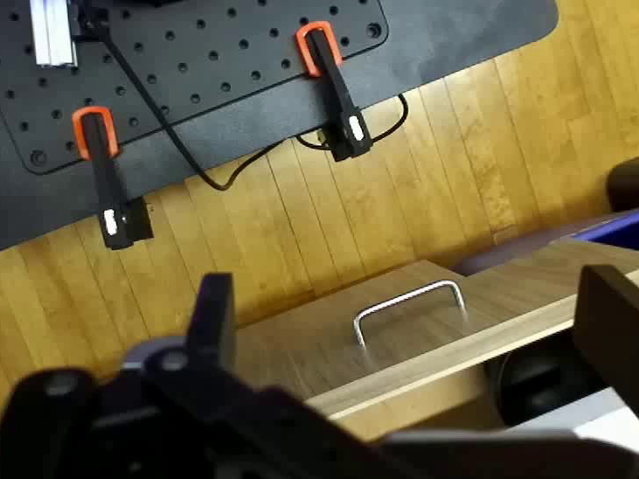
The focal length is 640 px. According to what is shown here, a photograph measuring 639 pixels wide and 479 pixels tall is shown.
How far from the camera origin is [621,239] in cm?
94.5

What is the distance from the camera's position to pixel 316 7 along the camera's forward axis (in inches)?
19.60

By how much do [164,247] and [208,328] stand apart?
118.0 centimetres

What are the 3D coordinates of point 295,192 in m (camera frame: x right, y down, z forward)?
(-0.051, -0.096, 1.305)

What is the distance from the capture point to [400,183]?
1341 mm

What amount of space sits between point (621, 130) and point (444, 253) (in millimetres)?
473

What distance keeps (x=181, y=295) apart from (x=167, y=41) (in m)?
0.86

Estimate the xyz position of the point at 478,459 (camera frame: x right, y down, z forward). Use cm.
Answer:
(2.2, 3.1, 9.3)

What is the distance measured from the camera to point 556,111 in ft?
4.54

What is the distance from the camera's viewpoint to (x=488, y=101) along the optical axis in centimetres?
135.4

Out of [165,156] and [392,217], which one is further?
[392,217]

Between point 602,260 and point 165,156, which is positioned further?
point 602,260

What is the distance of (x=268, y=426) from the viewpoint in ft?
0.29

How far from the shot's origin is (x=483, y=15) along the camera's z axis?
0.53m

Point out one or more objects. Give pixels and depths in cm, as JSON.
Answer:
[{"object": "pulled-out wooden drawer", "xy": [332, 349], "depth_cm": 62.7}]

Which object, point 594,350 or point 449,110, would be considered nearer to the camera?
point 594,350

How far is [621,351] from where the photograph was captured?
14.3cm

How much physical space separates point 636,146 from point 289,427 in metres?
1.53
